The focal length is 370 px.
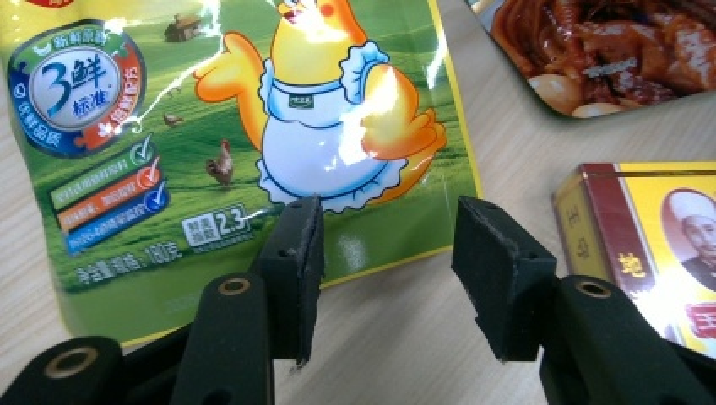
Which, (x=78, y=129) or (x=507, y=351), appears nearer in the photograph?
(x=507, y=351)

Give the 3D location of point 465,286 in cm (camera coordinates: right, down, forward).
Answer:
(2.7, 2.1, 9.3)

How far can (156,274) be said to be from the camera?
0.12 metres

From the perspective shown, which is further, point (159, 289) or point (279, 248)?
point (159, 289)

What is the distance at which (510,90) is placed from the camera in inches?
6.50

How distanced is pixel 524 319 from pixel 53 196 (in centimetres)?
14.3

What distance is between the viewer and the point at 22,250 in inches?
5.53

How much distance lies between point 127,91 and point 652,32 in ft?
0.70

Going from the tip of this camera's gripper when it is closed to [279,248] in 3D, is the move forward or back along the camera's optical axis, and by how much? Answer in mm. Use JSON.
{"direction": "back", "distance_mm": 40}

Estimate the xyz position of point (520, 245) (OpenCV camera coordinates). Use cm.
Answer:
(3.2, 0.8, 7.2)

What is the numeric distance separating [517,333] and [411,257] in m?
0.06

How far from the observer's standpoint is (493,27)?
0.584ft

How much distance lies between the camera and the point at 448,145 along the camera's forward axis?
0.427ft

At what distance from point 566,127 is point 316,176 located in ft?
0.36

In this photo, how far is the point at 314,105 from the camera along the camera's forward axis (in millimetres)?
124

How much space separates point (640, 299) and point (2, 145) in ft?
0.82

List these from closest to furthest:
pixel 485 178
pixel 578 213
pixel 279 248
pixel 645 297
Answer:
pixel 279 248, pixel 645 297, pixel 578 213, pixel 485 178

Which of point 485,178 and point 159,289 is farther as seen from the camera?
point 485,178

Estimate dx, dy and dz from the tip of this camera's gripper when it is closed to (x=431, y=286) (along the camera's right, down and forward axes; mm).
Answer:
(16, 22, 15)

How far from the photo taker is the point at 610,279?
4.20 inches

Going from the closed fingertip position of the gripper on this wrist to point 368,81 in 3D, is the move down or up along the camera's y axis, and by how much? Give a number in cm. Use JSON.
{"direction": "up", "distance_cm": 4.9}

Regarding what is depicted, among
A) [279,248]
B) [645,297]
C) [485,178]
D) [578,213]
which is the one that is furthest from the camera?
[485,178]

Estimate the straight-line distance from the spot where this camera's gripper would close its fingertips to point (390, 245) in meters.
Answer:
0.02

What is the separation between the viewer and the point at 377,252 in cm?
12.8

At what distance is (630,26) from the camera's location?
0.537 feet

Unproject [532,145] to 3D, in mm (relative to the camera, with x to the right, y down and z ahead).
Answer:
(72, -24, 152)
